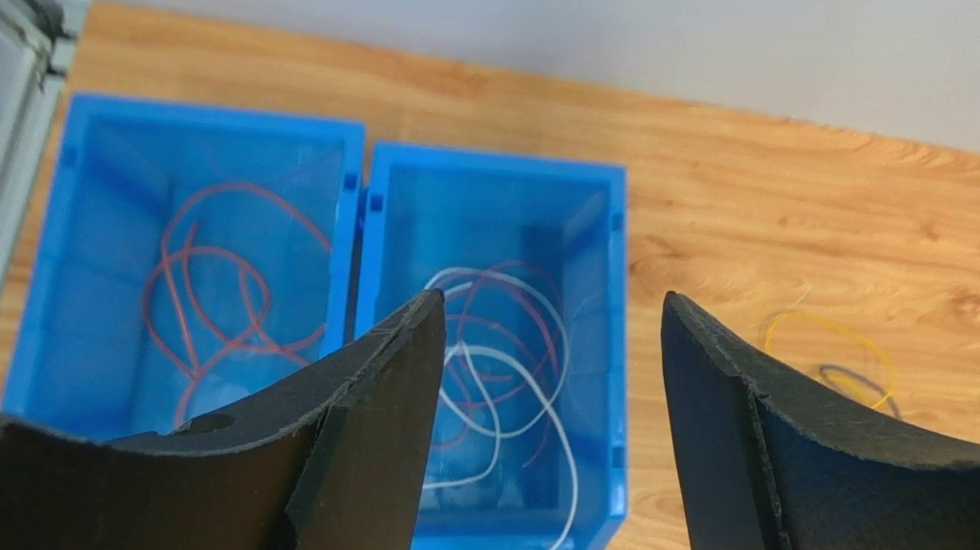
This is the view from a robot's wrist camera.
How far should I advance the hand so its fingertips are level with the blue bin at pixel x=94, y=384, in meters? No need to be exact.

Estimated 0.08 m.

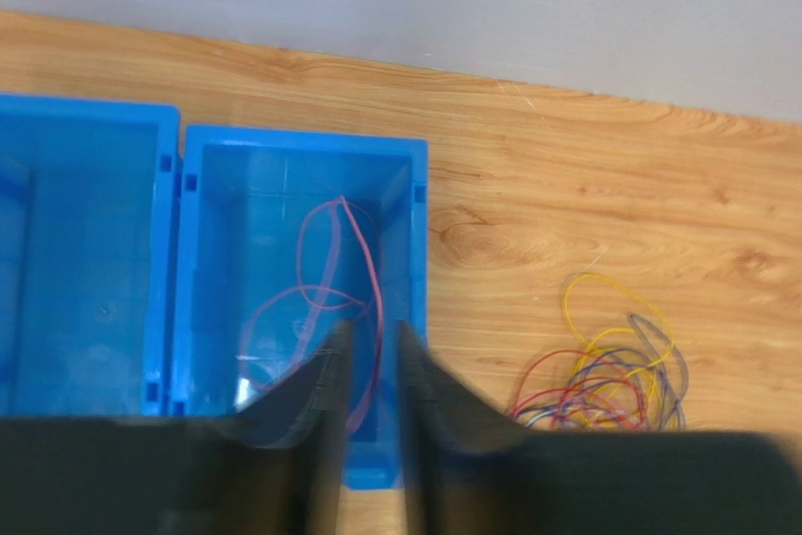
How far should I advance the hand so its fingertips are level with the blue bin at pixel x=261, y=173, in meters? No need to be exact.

Estimated 0.20 m.

